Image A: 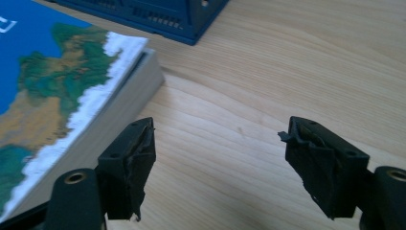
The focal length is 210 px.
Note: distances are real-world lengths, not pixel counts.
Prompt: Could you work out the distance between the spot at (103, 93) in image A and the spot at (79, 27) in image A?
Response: 7.7 centimeters.

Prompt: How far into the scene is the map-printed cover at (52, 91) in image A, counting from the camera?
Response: 14.1 centimeters.

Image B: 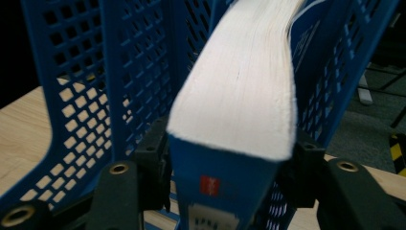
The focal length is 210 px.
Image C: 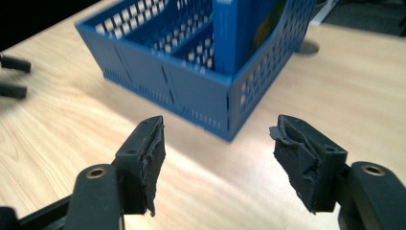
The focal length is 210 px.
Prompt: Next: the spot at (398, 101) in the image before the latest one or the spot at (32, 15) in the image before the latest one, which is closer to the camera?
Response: The spot at (32, 15) in the image before the latest one.

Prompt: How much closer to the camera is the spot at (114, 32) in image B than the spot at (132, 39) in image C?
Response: 17.3 centimeters.

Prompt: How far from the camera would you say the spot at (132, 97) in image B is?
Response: 20.8 centimeters.

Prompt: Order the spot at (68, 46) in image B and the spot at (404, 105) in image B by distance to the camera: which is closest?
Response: The spot at (68, 46) in image B.

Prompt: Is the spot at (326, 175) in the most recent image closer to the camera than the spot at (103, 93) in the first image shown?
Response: Yep.

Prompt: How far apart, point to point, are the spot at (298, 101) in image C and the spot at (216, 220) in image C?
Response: 18.1 centimeters.

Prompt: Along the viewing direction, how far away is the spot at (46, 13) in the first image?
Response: 18.2 centimeters.

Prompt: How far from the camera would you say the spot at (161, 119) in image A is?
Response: 16.9 centimeters.

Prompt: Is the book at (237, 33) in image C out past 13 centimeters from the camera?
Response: Yep.

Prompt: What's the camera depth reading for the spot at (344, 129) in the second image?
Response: 129.0 centimeters.

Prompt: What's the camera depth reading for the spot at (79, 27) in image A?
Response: 17.0 centimeters.

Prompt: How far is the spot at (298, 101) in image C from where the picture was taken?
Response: 27.6 centimeters.

